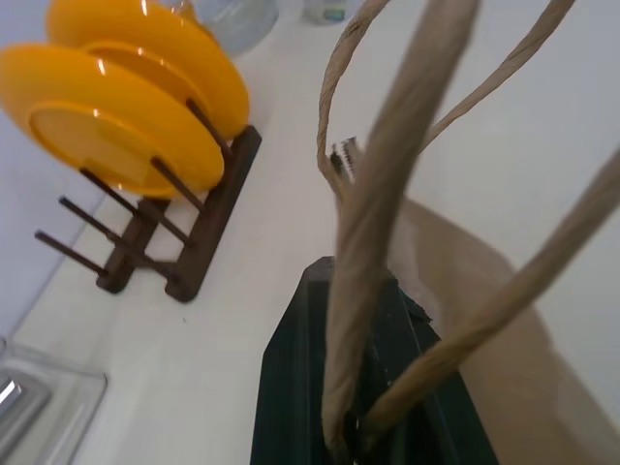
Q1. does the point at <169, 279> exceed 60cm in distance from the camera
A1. No

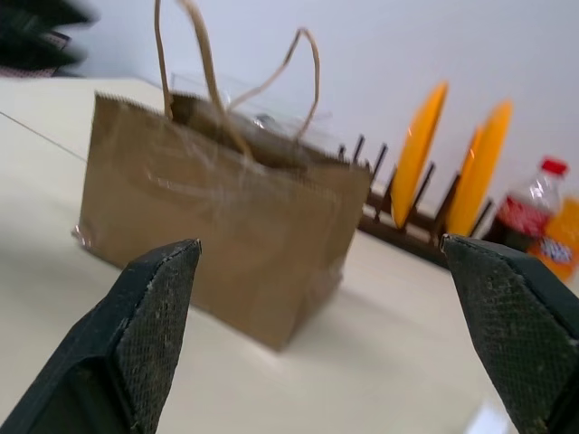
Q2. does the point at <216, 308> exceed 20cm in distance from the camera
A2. Yes

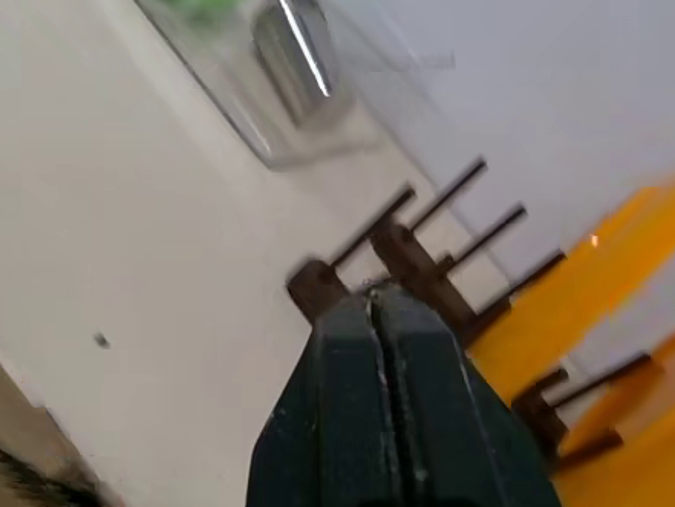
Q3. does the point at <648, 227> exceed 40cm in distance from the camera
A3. No

